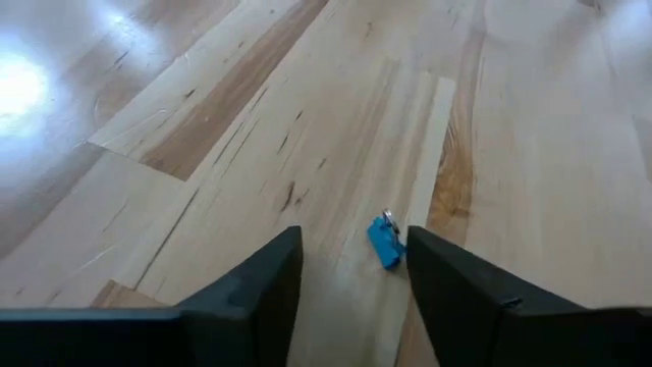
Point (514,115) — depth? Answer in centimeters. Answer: About 17.6 centimeters
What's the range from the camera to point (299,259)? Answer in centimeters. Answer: About 9.8 centimeters
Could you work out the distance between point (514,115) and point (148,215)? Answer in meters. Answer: About 0.183 meters
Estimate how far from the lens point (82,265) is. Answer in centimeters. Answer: About 11.1 centimeters
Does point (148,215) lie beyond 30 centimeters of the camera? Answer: No
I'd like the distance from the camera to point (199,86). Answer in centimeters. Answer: About 16.1 centimeters
